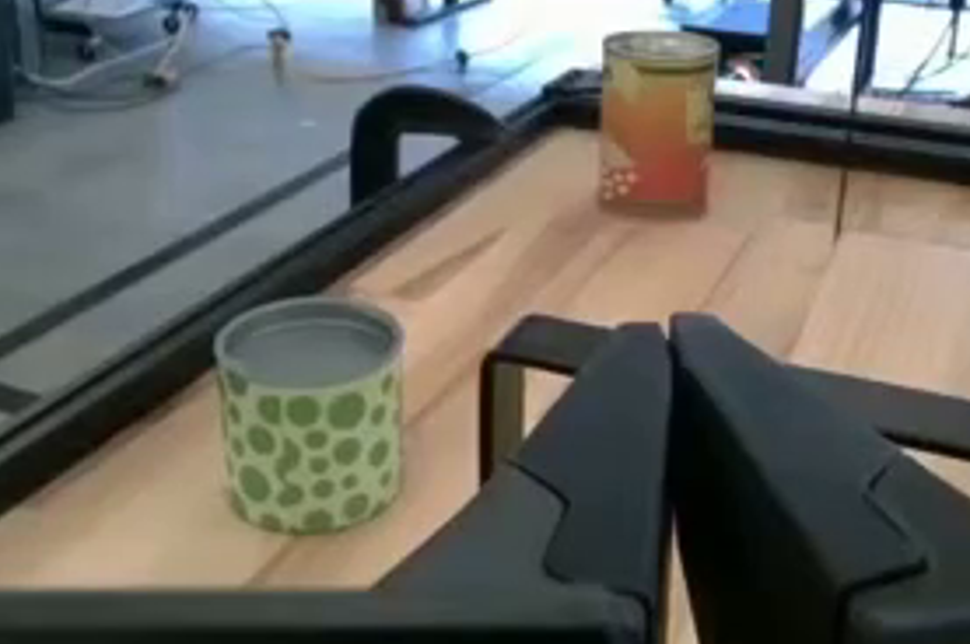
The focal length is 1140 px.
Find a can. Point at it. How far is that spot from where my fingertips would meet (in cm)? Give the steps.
Where the fingertips would meet: pixel (662, 367), depth ≈ 11.0 cm
Can: pixel (660, 64), depth ≈ 64.2 cm
Forward = object depth − fingertip depth = 64.2 − 11.0 = 53.2 cm
Right of the fingertips ≈ 4.8 cm
Down from the fingertips ≈ -7.8 cm
Distance = √(forward² + right² + down²) = √(53.2² + 4.8² + (-7.8)²) = 54.0 cm
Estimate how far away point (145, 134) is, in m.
3.176
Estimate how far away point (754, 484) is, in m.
0.075
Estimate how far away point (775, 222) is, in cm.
66.4
